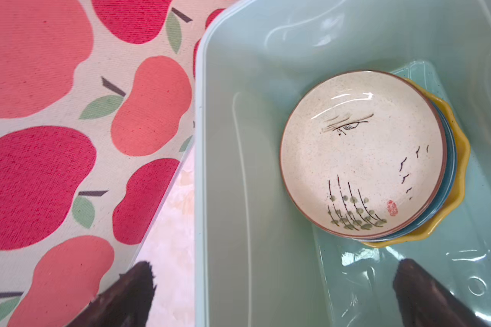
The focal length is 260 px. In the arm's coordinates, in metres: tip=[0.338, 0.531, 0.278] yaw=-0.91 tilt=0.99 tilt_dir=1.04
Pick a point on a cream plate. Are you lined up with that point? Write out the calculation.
Cream plate: pixel (363, 155)
Spot straight below the gripper: (378, 257)
Error right in the image ≈ 0.007 m (measured parallel to the ground, though from here the point appears left of the landing spot)
Error up in the image ≈ 0.102 m
Image right, in the arm's axes = (cos(yaw), sin(yaw)) = (cos(-0.91), sin(-0.91)) = (0.614, -0.790)
Image up, in the arm's axes = (-sin(yaw), cos(yaw)) = (0.790, 0.614)
Move = error right · image right + error up · image up = 0.007 · (0.614, -0.790) + 0.102 · (0.790, 0.614) = (0.085, 0.057) m
Goal = tip + move = (0.338, 0.531) + (0.085, 0.057) = (0.423, 0.588) m
Length of the move = √(0.085² + 0.057²) = 0.102 m
Lined up (within 0.02 m)? 0.102 ≥ 0.02, so no
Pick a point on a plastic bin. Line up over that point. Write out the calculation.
Plastic bin: pixel (220, 147)
Spot straight below the gripper: (378, 257)
Error right in the image ≈ -0.099 m
Error up in the image ≈ 0.090 m
Image right, in the arm's axes = (cos(yaw), sin(yaw)) = (cos(-0.91), sin(-0.91)) = (0.614, -0.790)
Image up, in the arm's axes = (-sin(yaw), cos(yaw)) = (0.790, 0.614)
Move = error right · image right + error up · image up = -0.099 · (0.614, -0.790) + 0.090 · (0.790, 0.614) = (0.010, 0.133) m
Goal = tip + move = (0.338, 0.531) + (0.010, 0.133) = (0.348, 0.664) m
Length of the move = √(0.010² + 0.133²) = 0.133 m
Lined up to begin with (within 0.02 m)? 0.133 ≥ 0.02, so no
